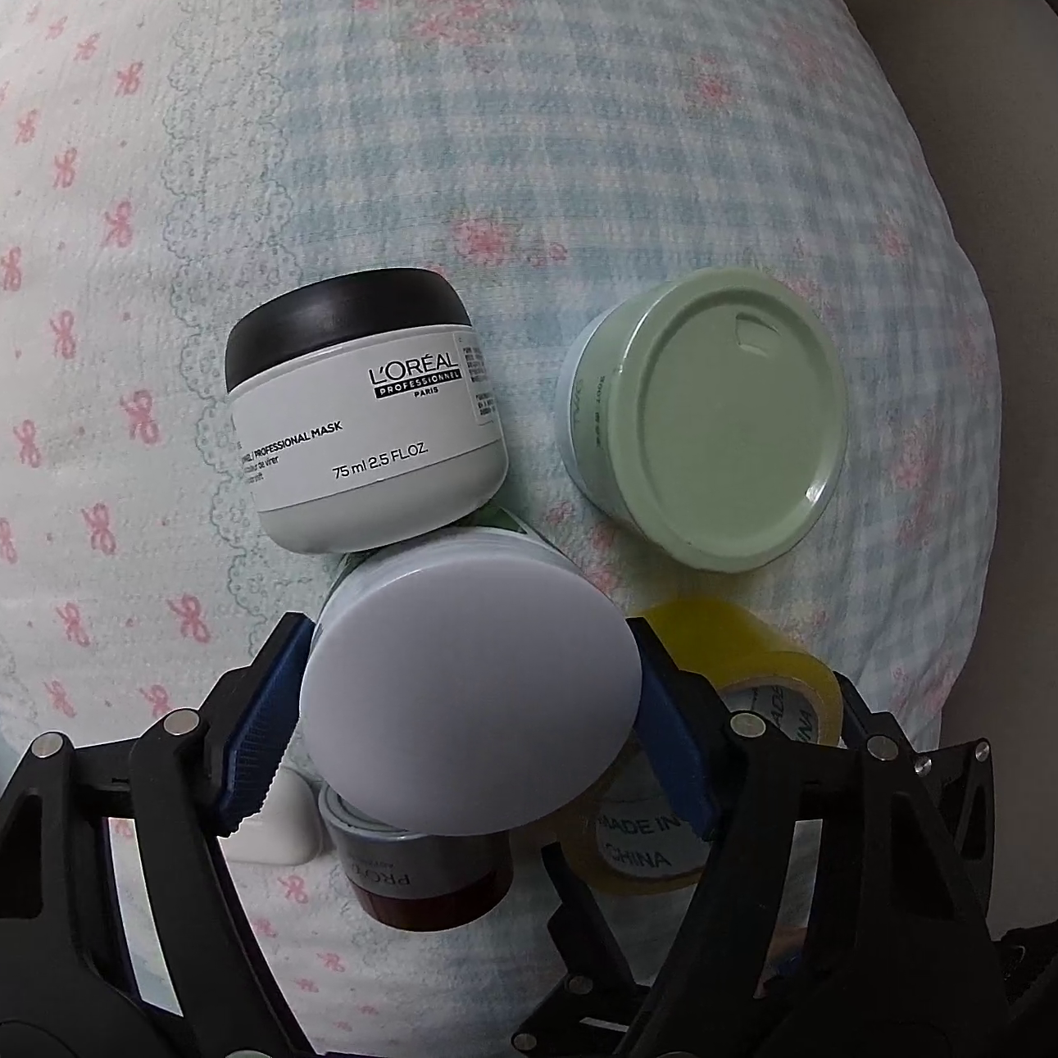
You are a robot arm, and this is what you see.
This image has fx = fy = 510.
sensor-to-white lid at x=473, y=678 distance ... 8.4 cm.
grip width for the labelled mask jar at x=364, y=408 ... 4.8 cm.
the labelled mask jar at x=364, y=408 distance from viewpoint ... 8.0 cm.
